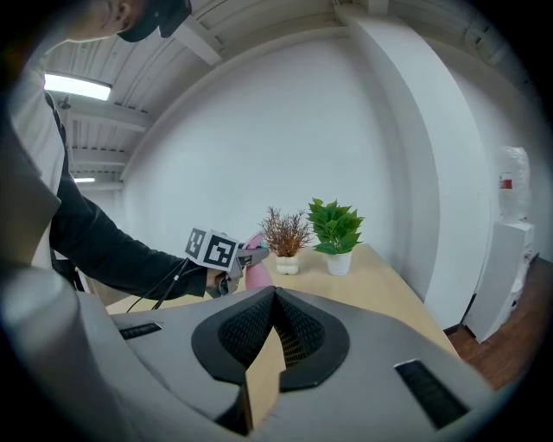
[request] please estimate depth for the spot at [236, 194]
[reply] 40.7 inches
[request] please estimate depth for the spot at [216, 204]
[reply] 43.3 inches
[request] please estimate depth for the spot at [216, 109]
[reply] 39.1 inches
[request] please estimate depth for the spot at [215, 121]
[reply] 39.7 inches
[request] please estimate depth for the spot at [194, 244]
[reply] 9.0 inches
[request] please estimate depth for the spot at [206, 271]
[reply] 9.8 inches
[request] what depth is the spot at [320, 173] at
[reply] 33.0 inches
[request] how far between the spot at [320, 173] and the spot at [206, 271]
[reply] 33.4 inches
